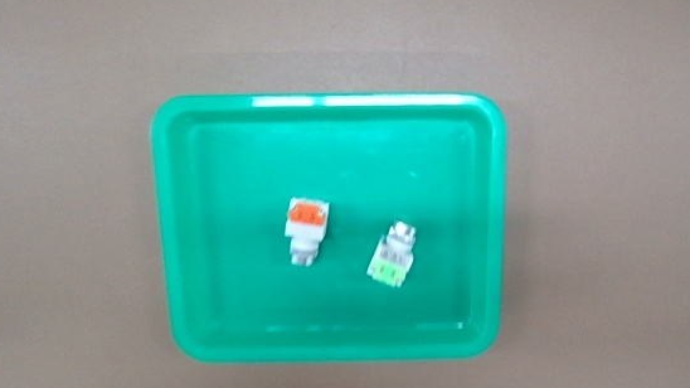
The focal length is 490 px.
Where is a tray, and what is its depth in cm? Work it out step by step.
Pixel: (185, 222)
Edges: (160, 229), (503, 225)
Span in pixels = √((503 − 160)² + (229 − 225)²) = 343 px
Actual span ≈ 33.2 cm
Distance = focal length × actual span ÷ span in pixels = 490 × 33.2 ÷ 343 = 47.4 cm
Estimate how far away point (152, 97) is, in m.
0.47
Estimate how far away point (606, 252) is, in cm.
51.2
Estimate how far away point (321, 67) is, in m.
0.47
